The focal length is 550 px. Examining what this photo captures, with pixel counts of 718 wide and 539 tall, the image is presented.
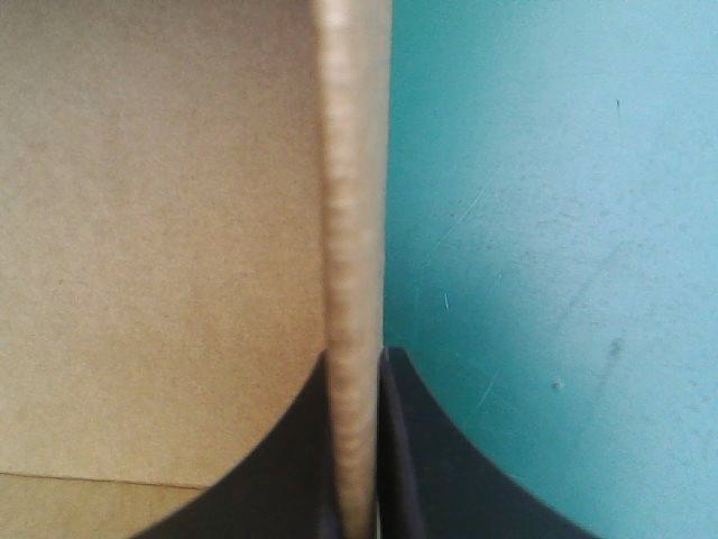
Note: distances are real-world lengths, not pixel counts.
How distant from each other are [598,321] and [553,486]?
9.1 centimetres

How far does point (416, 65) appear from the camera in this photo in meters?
0.39

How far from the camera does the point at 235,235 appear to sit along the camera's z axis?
6.95 inches

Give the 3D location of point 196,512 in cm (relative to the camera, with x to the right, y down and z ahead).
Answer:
(-1.8, 3.1, 6.4)

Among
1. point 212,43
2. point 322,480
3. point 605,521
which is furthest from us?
point 605,521

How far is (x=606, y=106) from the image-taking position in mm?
339

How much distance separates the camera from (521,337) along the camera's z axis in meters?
0.32

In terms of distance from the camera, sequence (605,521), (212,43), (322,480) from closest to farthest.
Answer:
1. (322,480)
2. (212,43)
3. (605,521)

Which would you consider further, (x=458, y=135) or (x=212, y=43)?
(x=458, y=135)

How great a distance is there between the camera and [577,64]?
35.2 centimetres

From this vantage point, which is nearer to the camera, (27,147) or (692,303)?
(27,147)

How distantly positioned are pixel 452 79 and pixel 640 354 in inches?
8.20

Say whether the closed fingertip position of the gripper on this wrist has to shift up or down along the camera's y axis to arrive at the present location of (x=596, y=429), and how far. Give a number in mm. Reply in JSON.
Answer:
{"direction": "down", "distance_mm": 66}

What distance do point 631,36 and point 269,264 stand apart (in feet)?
0.96

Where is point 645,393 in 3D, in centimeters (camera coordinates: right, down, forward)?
(15.0, 7.8, 29.2)

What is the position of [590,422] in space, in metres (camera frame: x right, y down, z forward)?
(0.124, 0.095, 0.297)

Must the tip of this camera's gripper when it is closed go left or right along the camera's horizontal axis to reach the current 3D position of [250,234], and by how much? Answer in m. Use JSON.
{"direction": "left", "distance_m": 0.035}

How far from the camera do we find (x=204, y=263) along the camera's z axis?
0.18m

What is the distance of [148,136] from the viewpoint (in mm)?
172

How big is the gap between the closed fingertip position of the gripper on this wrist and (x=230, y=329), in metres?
0.08

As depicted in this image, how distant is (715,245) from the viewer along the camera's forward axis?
299 mm

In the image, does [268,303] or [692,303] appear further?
[692,303]

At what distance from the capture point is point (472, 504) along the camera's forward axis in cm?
6.7

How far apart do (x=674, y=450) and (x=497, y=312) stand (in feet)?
0.36

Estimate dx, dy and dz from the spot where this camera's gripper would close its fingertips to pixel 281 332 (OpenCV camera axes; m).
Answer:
(-0.026, -0.003, 0.059)

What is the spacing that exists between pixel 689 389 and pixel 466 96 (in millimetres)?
217

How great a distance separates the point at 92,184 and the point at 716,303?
0.30 metres
